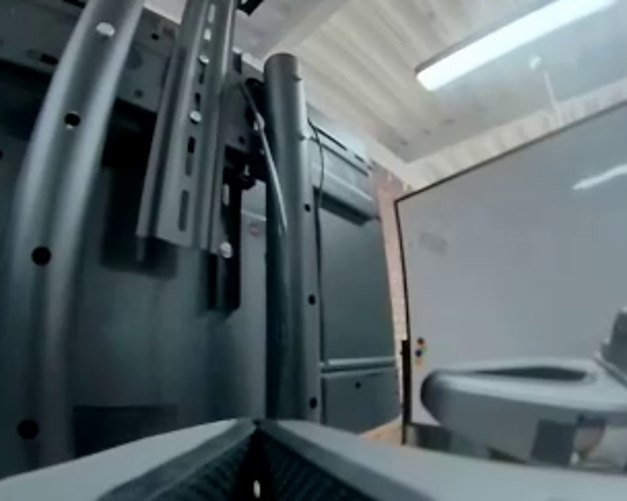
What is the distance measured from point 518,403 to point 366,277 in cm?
40.3

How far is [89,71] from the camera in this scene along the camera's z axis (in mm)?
163

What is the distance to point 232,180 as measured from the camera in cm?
33.1

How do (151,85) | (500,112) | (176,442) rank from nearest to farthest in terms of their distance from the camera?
(176,442), (151,85), (500,112)

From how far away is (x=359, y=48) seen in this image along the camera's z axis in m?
1.903

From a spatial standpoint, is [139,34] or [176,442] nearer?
[176,442]

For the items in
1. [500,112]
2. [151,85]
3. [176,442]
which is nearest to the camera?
[176,442]

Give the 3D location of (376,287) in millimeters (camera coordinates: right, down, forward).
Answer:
(109, 63, 543)

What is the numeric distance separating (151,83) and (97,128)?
0.123 metres

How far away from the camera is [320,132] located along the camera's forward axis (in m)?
0.466

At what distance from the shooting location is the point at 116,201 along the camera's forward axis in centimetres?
23.9

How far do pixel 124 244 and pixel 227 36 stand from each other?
0.981ft

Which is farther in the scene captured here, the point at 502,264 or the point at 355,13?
the point at 355,13

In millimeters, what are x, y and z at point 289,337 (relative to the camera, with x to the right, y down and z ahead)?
(-19, 73, 258)

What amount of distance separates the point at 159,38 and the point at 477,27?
224.3 cm

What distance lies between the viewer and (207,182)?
272mm

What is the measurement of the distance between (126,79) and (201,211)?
145mm

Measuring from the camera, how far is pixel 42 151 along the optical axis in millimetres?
135

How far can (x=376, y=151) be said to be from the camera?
2.572 m

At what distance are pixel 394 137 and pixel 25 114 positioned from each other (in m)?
2.896

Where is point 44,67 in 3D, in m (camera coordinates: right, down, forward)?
(-0.206, -0.156, 0.172)

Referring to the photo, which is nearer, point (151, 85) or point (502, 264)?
point (151, 85)

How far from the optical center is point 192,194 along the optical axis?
258 millimetres
